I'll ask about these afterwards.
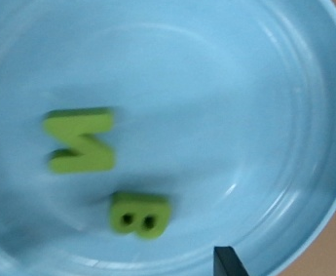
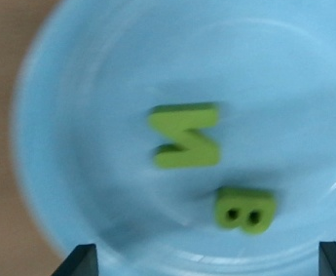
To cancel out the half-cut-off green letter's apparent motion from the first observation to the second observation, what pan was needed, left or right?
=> right
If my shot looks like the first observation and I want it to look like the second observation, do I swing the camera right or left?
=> left
